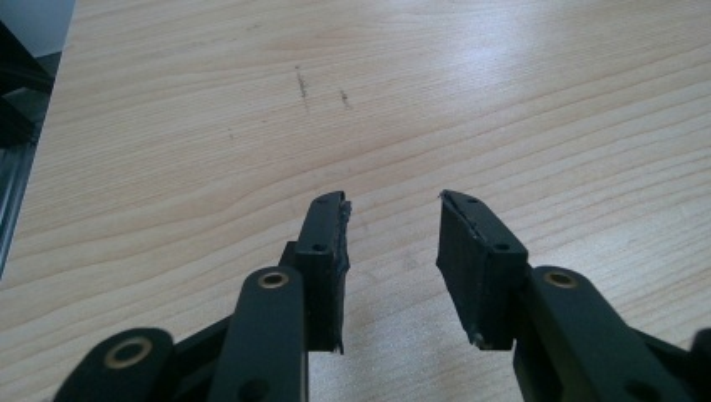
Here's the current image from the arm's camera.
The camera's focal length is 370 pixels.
Of the spot at pixel (508,237) and the spot at pixel (493,159), the camera is closer to the spot at pixel (508,237).
The depth of the spot at pixel (540,365) is 6.7 cm.
A straight line from the spot at pixel (25,201) to the spot at pixel (493,159) would be 23.0 cm long.
The depth of the spot at pixel (25,201) is 18.1 cm.
Of the spot at pixel (316,307) and the spot at pixel (592,216), the more remote from the camera is the spot at pixel (592,216).
Between the spot at pixel (508,237) and the spot at pixel (316,307), the distance is 4.4 cm.
